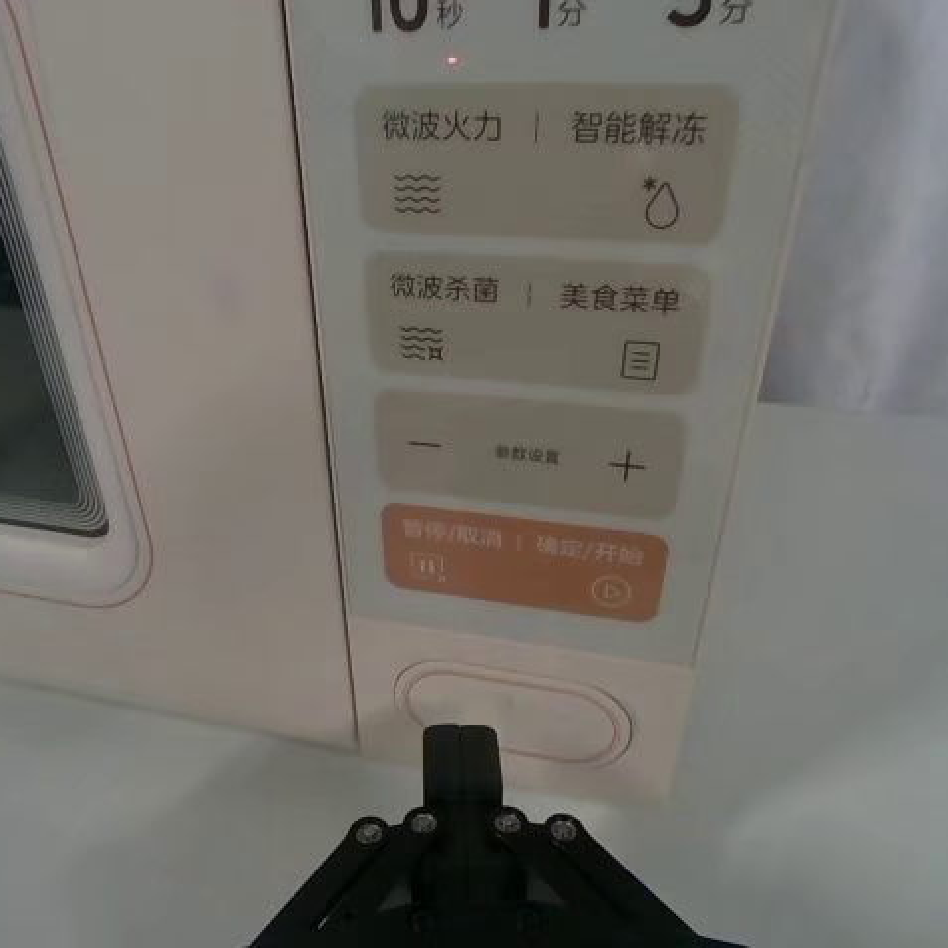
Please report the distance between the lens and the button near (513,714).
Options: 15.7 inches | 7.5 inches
7.5 inches
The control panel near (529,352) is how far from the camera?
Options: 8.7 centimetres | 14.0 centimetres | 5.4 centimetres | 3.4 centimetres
14.0 centimetres
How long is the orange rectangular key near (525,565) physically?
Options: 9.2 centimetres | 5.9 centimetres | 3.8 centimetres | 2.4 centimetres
5.9 centimetres
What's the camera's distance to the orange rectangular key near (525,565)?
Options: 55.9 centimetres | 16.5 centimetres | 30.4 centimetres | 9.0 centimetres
16.5 centimetres
